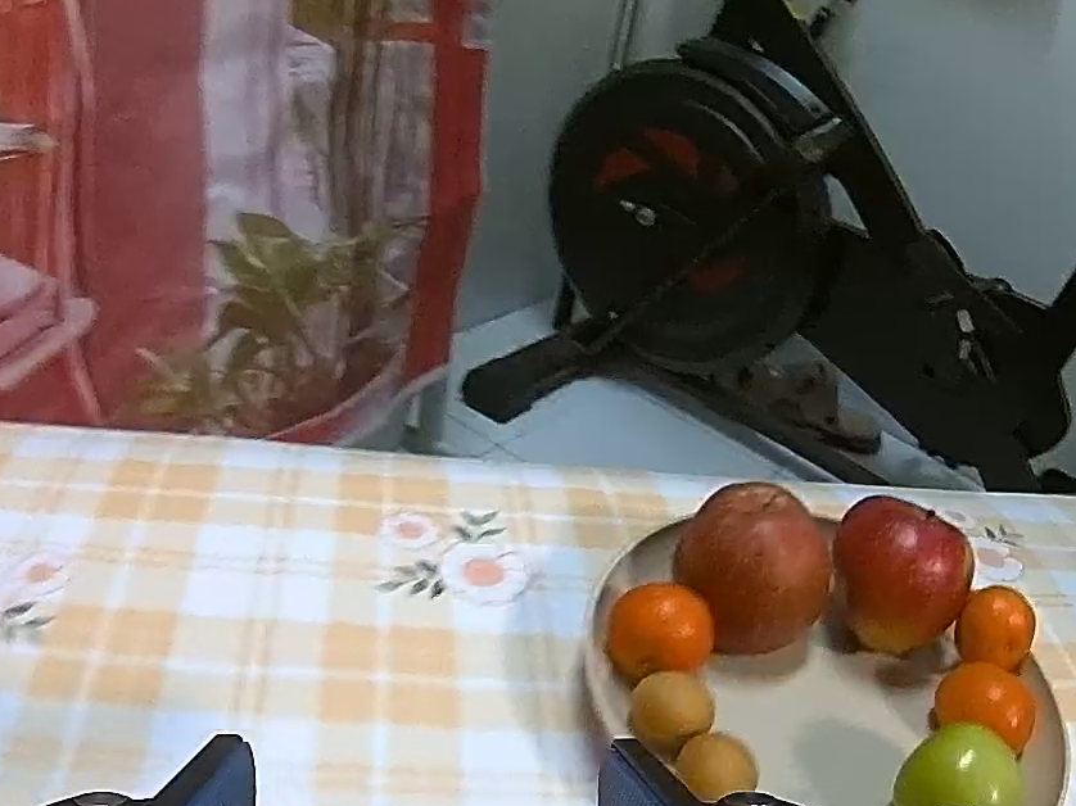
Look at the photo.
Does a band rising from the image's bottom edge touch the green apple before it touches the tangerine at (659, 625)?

yes

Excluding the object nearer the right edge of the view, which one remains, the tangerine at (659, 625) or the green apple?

the tangerine

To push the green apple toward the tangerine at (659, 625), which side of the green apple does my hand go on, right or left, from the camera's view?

right

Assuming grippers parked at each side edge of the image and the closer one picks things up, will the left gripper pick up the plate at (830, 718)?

no

